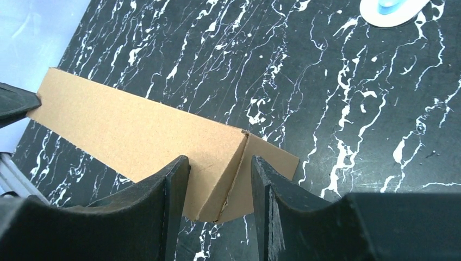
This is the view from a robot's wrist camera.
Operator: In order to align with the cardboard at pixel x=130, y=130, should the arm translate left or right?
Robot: Left, as far as I can tell.
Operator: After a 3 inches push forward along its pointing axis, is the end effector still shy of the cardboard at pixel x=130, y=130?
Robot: no
